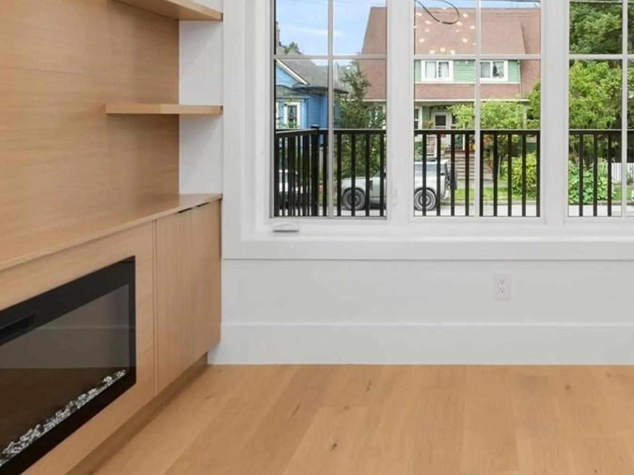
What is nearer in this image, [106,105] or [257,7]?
[106,105]

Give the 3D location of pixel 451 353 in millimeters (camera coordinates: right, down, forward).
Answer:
(627, 514, 3077)

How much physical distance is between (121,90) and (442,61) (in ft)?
4.55

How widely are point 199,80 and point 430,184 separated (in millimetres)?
1184

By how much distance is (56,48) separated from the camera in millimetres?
2280

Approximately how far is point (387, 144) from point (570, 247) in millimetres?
991

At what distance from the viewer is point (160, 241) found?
2.69m

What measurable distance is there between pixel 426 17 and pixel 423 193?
2.83 ft

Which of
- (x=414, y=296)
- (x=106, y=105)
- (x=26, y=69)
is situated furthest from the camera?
(x=414, y=296)

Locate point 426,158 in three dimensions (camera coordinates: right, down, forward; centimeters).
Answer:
(54, -38, 318)

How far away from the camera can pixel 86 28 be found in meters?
2.42

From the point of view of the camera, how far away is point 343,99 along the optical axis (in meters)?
3.21

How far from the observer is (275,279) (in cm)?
322

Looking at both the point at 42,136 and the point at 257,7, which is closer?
the point at 42,136

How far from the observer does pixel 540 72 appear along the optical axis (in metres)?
2.93

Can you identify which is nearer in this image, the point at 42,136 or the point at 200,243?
the point at 42,136

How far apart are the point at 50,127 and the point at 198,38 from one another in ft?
3.31

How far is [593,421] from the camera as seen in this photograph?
7.98ft

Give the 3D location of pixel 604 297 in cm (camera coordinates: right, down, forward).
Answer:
(131, 28, 289)

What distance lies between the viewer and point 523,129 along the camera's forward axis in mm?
3022

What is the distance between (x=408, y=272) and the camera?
3084mm

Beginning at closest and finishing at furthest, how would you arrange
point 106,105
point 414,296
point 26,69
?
point 26,69 → point 106,105 → point 414,296

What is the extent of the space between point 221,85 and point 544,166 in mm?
1549
